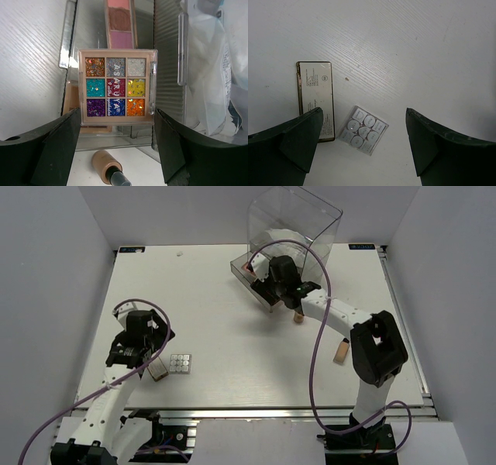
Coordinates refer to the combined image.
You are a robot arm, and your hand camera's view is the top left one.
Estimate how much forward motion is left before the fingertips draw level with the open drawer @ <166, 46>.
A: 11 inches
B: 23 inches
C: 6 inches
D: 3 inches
D: 3 inches
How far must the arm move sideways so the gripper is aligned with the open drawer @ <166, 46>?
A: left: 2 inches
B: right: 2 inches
B: right: 2 inches
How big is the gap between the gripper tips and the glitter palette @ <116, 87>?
1 inch
